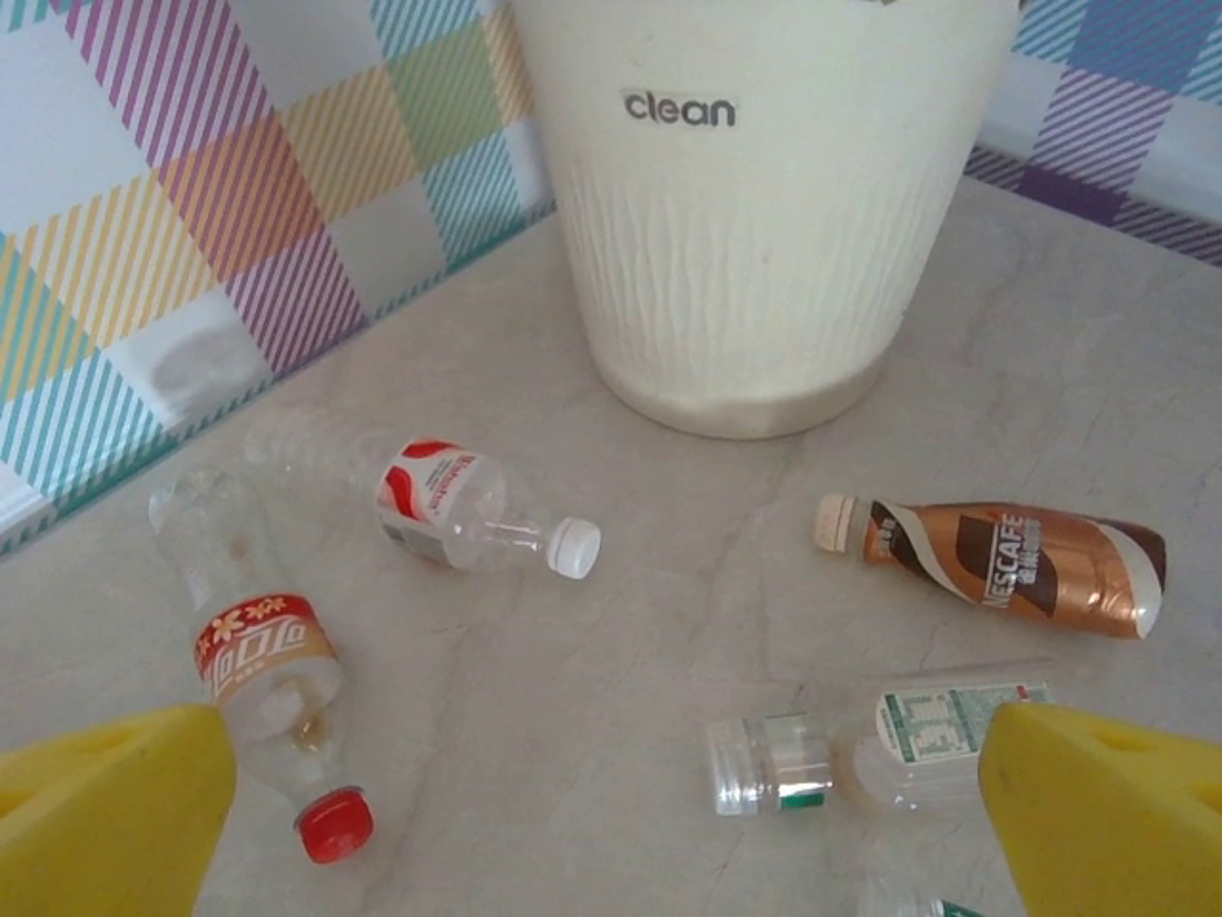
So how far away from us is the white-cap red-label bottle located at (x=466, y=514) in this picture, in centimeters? 41.1 centimeters
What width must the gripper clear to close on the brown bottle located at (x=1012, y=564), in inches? 2.1 inches
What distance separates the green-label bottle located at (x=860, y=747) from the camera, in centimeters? 33.3 centimeters
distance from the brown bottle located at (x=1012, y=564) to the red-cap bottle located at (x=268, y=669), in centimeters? 36.6 centimeters
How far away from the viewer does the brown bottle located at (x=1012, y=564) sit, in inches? 14.5 inches
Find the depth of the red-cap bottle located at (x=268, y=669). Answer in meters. 0.356 meters
